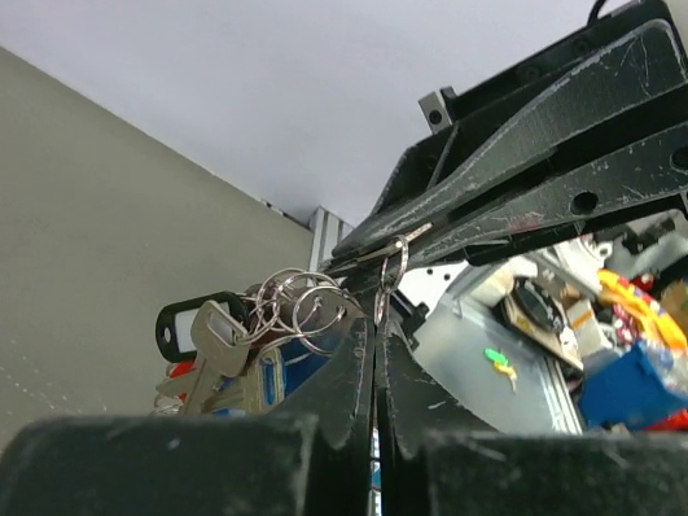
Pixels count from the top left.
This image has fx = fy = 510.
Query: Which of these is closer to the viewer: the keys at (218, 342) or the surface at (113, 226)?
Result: the keys at (218, 342)
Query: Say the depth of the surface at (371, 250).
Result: around 15.6 cm
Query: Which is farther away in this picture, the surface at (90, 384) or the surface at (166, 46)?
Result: the surface at (166, 46)
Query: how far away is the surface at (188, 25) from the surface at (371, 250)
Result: around 62.0 cm
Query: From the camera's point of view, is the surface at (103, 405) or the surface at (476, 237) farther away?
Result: the surface at (103, 405)
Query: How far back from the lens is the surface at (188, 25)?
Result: around 66.0 cm
